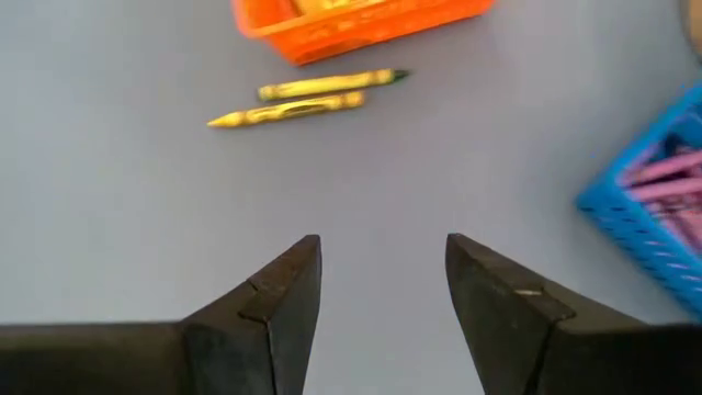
(1) Considering only the vertical axis of the image, is the blue tray at (664, 256) down or up from the yellow crayon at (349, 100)?
Solution: down
(2) Getting the yellow crayon to the blue tray at (664, 256) means moving it which way on screen, right or left?
Solution: right
